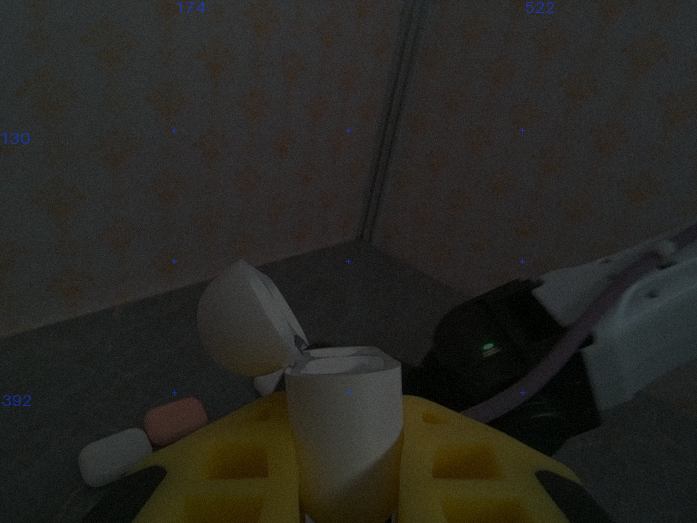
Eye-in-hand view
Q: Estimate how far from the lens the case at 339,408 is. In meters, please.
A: 0.066
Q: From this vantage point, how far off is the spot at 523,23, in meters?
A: 0.715
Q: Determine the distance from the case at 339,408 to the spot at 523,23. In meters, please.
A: 0.834
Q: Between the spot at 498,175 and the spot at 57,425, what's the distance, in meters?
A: 0.764
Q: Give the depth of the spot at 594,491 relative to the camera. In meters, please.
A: 0.478
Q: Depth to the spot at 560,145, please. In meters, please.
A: 0.719
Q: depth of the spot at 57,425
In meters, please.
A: 0.432
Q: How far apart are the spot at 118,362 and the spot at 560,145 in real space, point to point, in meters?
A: 0.746
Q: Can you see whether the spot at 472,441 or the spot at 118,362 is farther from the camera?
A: spot at 118,362
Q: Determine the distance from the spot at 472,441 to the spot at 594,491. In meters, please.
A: 0.539
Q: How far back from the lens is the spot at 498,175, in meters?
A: 0.802
